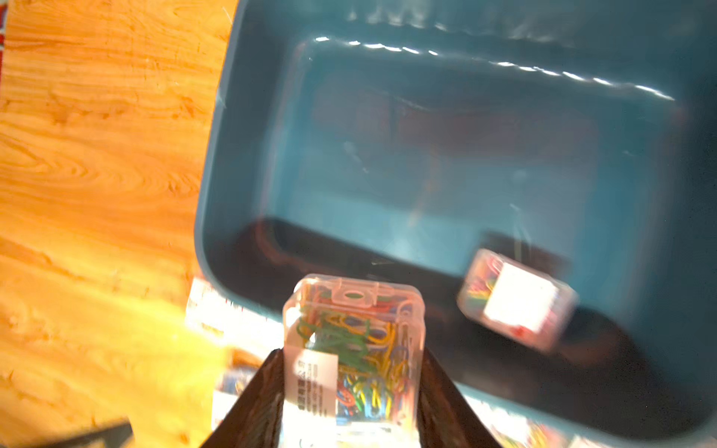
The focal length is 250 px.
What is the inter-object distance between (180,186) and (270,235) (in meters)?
0.125

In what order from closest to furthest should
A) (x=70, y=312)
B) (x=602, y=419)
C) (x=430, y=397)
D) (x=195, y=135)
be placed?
(x=430, y=397) < (x=602, y=419) < (x=195, y=135) < (x=70, y=312)

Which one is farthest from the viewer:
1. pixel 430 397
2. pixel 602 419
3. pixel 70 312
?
pixel 70 312

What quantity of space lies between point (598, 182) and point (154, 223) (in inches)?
17.22

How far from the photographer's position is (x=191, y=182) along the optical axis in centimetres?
28.1

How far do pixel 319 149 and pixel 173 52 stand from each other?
0.204 metres

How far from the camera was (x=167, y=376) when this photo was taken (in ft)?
0.970

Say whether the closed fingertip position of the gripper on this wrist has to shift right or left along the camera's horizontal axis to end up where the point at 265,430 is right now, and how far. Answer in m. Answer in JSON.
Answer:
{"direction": "left", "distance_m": 0.025}

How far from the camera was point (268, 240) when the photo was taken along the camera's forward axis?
0.252 metres

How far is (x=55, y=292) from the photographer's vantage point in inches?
12.82

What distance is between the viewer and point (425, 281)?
22.9 cm

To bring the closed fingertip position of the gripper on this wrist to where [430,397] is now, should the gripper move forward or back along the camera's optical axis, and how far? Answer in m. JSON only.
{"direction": "back", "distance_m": 0.019}

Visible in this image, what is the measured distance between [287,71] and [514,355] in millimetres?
309

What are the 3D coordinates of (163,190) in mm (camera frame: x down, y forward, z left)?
(-30, 288, 215)

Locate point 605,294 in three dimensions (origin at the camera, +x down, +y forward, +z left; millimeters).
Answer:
(58, 202, -206)

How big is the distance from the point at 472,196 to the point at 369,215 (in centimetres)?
9.2

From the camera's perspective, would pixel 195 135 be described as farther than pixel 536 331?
Yes

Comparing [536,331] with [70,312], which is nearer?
[536,331]

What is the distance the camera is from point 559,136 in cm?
20.4

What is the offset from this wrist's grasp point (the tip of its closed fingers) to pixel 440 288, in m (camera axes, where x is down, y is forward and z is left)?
(0.008, 0.132, -0.081)

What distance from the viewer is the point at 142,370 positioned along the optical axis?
0.302 m

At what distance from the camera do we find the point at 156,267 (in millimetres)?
294

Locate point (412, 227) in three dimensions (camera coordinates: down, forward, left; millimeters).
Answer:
(8, 230, -56)

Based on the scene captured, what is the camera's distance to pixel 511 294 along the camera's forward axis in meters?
0.193

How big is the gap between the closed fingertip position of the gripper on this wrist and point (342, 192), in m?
0.164

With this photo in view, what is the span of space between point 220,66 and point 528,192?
32.3cm
